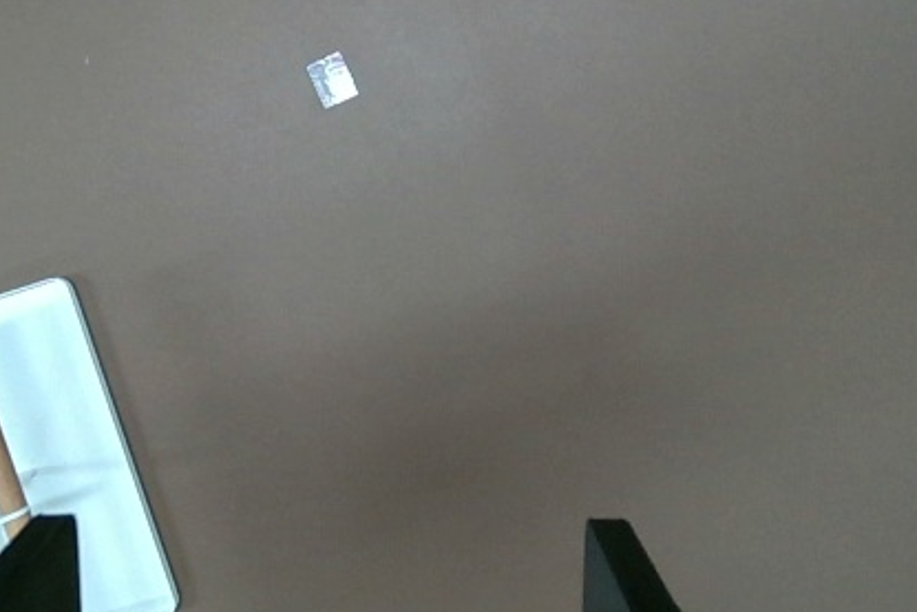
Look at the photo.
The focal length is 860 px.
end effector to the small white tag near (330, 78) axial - 41 cm.
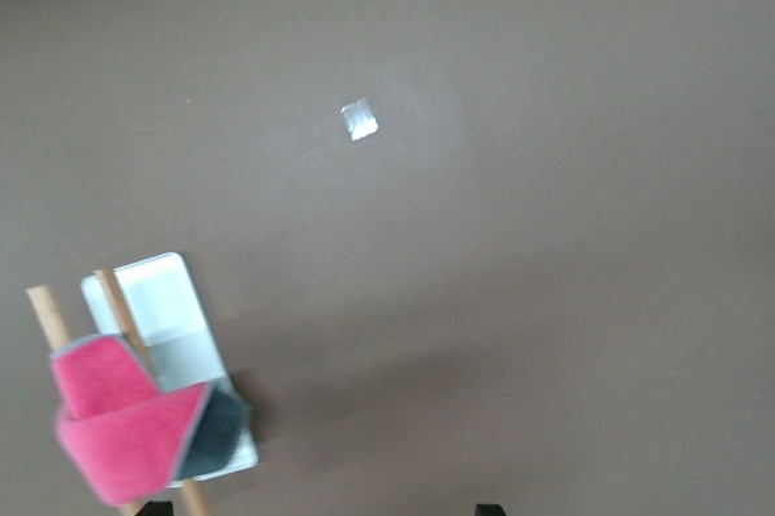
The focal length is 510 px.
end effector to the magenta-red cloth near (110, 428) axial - 24 cm.
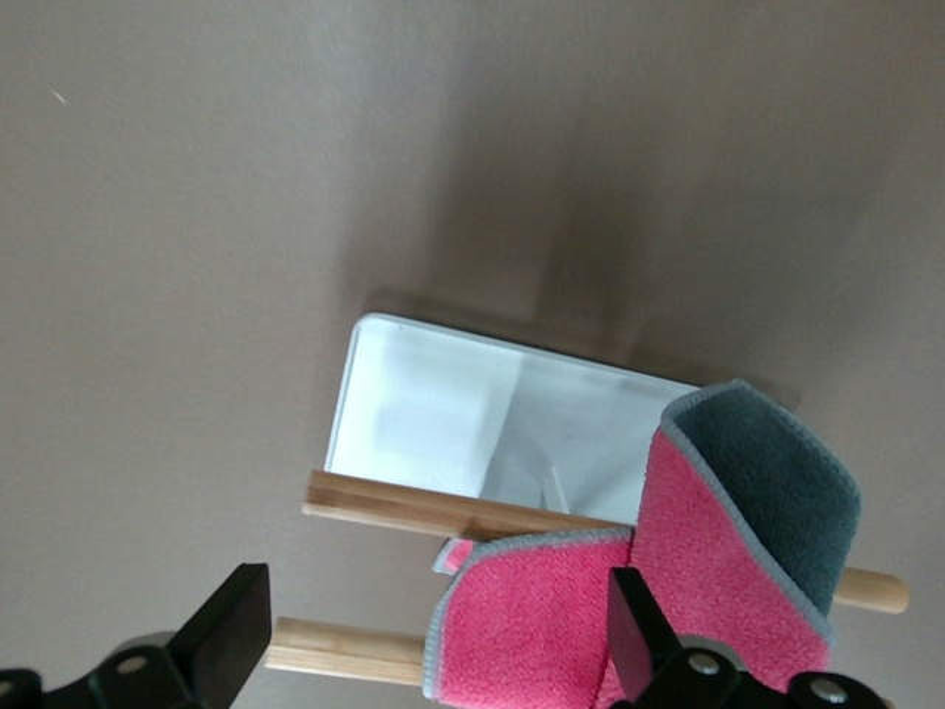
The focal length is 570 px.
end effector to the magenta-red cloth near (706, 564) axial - 2 cm.
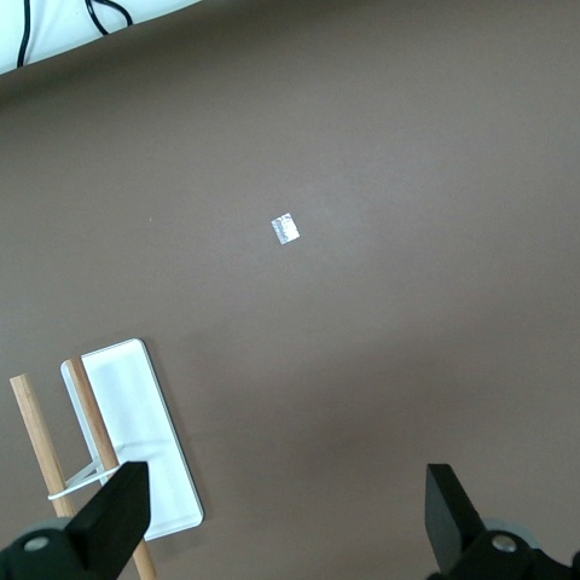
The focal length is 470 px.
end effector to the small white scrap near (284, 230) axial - 40 cm.
